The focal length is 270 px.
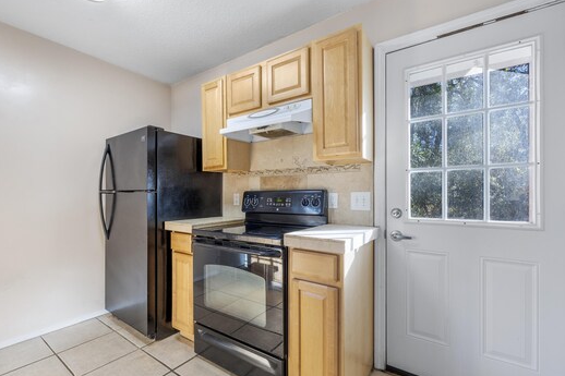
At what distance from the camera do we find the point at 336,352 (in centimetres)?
137

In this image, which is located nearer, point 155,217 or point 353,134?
point 353,134

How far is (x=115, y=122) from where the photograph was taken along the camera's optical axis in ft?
8.63

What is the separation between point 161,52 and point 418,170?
238 centimetres

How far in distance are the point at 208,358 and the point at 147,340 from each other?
61 cm

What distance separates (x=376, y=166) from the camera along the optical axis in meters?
1.89

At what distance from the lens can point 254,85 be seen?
209 cm

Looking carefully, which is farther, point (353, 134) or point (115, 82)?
point (115, 82)

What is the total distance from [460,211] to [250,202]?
1475mm

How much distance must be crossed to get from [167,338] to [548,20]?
10.1 feet

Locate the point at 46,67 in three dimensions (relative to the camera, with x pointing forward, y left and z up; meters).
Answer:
(2.16, 2.02, 1.03)

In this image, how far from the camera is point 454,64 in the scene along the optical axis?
1.70 metres

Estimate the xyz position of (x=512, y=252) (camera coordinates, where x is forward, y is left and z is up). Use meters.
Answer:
(1.54, -1.18, -0.34)

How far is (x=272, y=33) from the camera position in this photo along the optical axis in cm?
230

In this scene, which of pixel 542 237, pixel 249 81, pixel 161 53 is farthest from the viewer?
pixel 161 53

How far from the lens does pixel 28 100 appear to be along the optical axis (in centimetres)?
205

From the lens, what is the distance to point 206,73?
289 cm

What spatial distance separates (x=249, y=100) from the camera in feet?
6.93

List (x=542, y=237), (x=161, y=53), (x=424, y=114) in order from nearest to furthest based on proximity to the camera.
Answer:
(x=542, y=237) < (x=424, y=114) < (x=161, y=53)

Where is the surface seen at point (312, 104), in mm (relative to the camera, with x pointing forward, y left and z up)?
(1848, -186, 555)

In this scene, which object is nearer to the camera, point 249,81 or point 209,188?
point 249,81

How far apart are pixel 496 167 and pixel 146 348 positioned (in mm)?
2566

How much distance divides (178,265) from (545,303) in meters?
2.20
